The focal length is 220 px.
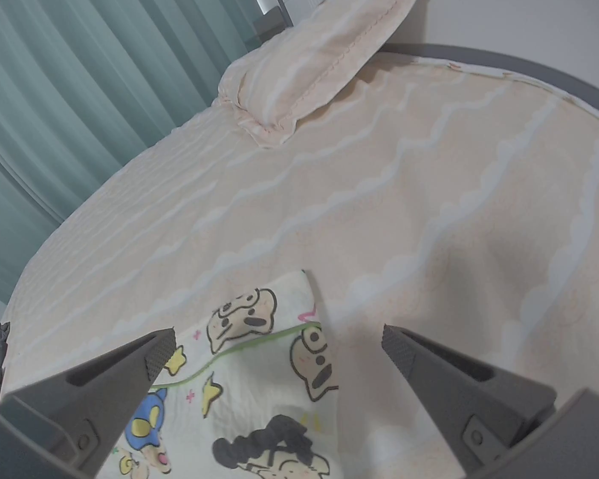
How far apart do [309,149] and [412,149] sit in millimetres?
113

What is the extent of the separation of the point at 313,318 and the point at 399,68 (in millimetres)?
449

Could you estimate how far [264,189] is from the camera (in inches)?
8.77

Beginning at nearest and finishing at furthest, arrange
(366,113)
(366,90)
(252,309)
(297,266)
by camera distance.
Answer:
(252,309), (297,266), (366,113), (366,90)

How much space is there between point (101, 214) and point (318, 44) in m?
0.644

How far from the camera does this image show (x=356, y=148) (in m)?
0.218

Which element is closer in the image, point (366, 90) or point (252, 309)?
point (252, 309)

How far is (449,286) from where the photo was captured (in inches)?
4.38

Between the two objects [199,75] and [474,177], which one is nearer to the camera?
[474,177]

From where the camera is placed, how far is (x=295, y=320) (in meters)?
0.116

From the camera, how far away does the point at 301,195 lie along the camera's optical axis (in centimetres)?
19.8

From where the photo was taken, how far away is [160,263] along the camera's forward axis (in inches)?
8.38

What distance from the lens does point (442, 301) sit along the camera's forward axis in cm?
10.9

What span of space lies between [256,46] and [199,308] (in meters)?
1.360

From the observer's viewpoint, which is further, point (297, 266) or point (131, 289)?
point (131, 289)

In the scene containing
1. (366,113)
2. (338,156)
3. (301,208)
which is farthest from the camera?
(366,113)

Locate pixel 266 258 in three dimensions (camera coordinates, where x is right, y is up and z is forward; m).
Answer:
(-0.025, -0.014, 0.166)

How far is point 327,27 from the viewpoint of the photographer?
0.263 m

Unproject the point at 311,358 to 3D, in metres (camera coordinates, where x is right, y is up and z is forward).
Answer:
(0.007, -0.060, 0.105)

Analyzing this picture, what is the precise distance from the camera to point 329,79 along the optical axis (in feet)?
0.953

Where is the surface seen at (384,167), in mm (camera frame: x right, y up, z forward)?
(77, 62, 185)

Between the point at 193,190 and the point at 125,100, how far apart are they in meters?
1.070

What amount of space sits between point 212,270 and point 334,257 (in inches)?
4.02
